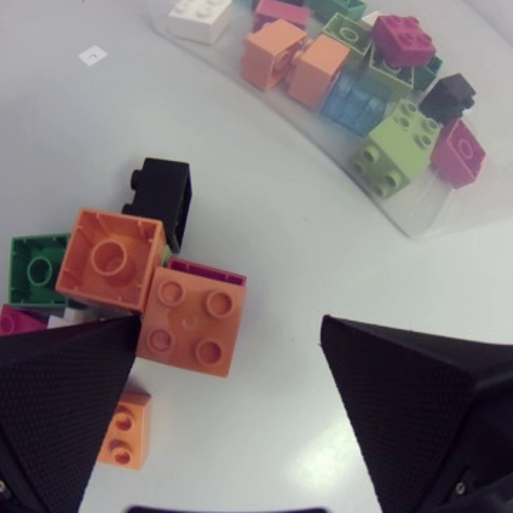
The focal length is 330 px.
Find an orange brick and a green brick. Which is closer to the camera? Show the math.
Orange brick: pixel (193, 315), depth ≈ 10.2 cm
Green brick: pixel (37, 250), depth ≈ 13.2 cm
Comparison: 10.2 < 13.2
Answer: orange brick
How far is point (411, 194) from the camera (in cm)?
13.5
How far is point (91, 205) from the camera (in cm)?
15.3
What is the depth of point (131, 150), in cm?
16.3
